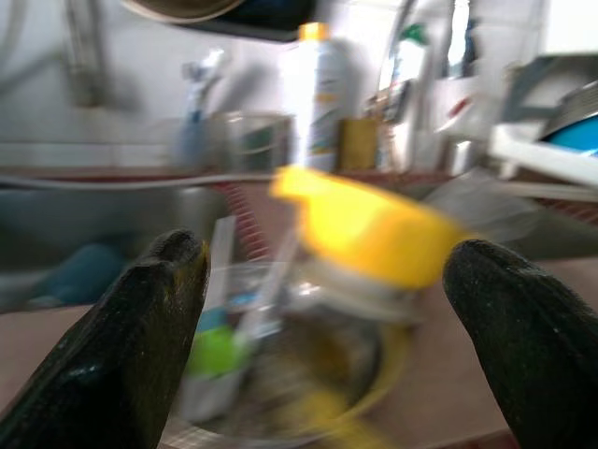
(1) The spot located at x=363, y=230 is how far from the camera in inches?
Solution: 8.2
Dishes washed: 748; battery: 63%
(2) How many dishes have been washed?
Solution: 748 dishes.
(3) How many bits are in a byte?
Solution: Eight bits.
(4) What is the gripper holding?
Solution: Nothing, it looks empty.
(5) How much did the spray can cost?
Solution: Can't tell from a photo.
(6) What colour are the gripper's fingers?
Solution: The gripper's fingers are black.
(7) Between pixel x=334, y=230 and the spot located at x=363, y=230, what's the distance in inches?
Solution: 0.7
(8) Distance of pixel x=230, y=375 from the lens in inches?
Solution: 7.2
